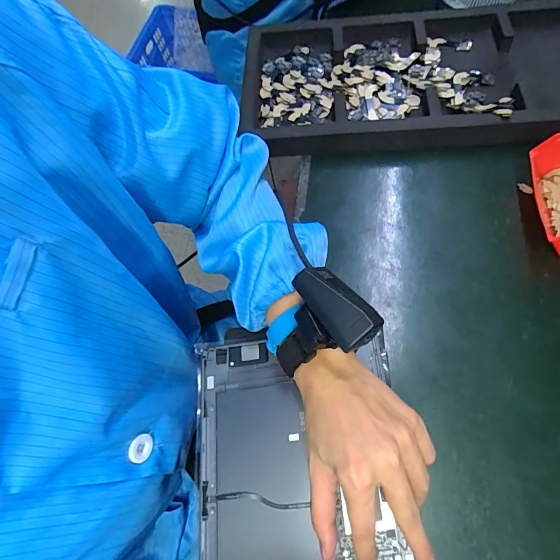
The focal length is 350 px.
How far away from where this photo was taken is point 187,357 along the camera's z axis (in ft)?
1.119

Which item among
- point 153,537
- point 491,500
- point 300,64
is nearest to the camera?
point 491,500

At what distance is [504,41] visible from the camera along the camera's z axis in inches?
17.23

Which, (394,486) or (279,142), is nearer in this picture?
(394,486)

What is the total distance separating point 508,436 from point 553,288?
0.526 feet

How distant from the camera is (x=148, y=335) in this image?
278 mm

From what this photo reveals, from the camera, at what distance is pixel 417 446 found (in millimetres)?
243

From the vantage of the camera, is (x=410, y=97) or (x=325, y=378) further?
(x=410, y=97)

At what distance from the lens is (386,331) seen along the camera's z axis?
0.343 meters

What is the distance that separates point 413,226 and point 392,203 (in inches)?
1.58

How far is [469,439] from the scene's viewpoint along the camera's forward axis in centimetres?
28.7

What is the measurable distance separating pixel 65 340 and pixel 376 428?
0.200 m

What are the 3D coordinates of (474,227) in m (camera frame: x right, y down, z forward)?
(0.223, -0.059, 0.370)

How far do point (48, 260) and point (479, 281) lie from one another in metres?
0.359

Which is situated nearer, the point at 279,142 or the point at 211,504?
the point at 211,504

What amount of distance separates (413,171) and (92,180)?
342 mm

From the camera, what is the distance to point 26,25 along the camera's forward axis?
204 millimetres

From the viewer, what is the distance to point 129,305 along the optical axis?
9.97 inches

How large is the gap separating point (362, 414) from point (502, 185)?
321 mm

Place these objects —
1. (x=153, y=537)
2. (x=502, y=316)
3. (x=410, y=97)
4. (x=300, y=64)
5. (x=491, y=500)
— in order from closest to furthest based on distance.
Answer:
(x=491, y=500) → (x=502, y=316) → (x=153, y=537) → (x=410, y=97) → (x=300, y=64)

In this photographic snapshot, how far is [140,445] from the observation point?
271mm

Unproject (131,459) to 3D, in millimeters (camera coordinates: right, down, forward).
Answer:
(-104, 131, 264)

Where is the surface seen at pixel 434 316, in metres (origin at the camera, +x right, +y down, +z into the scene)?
(0.161, 0.039, 0.339)
